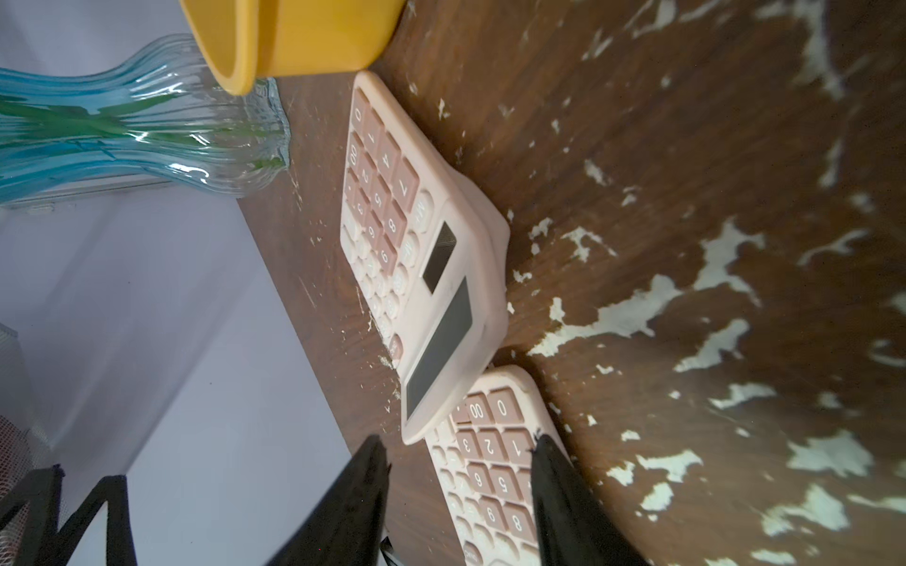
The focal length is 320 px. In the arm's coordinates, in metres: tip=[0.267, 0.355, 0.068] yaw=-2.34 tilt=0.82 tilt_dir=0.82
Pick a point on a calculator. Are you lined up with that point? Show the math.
Calculator: pixel (423, 228)
Going straight down, the gripper lands at: (561, 361)
Error right in the picture ≈ -0.056 m
Error up in the picture ≈ 0.045 m
Picture right, in the arm's axes = (cos(yaw), sin(yaw)) = (cos(-2.34), sin(-2.34)) = (-0.696, -0.718)
Picture up, in the arm's axes = (-sin(yaw), cos(yaw)) = (0.718, -0.696)
Move = error right × picture right + error up × picture up = -0.056 × (-0.696, -0.718) + 0.045 × (0.718, -0.696) = (0.071, 0.009) m
New position = tip + move = (0.267, 0.355) + (0.071, 0.009) = (0.338, 0.364) m
Length of the move = √(0.071² + 0.009²) = 0.072 m
Lined up (within 0.02 m)? 0.072 ≥ 0.02, so no
